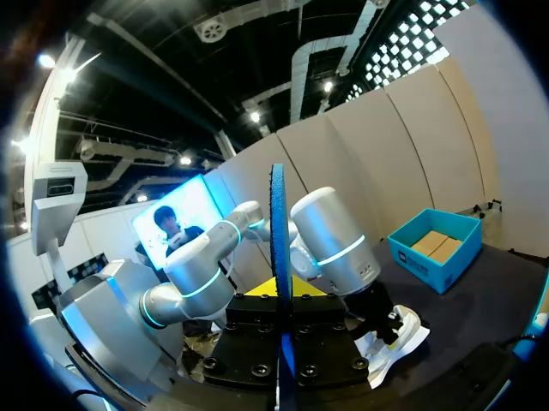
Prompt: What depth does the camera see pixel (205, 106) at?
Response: Pixel (205, 106) sits about 391cm away.

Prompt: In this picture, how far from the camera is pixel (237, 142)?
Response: The depth is 578cm.

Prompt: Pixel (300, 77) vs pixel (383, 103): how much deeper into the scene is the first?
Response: Looks like 240cm.

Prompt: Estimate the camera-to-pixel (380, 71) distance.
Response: 322cm.

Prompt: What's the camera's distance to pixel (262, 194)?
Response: That's 200cm.

